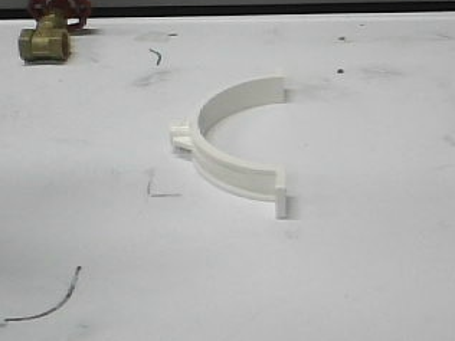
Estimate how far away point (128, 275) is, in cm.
34.5
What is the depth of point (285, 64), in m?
0.57
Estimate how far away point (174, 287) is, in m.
0.34
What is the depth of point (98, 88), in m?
0.53
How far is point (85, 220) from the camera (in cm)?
38.3
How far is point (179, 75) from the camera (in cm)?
54.8
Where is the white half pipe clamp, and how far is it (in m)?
(238, 177), 0.399 m
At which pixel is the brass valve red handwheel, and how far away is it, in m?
(53, 3), 0.602 m
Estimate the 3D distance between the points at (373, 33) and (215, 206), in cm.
27.5
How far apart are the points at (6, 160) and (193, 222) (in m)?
0.14
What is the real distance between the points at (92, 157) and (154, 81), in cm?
10.9
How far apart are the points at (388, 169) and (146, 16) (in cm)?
32.1
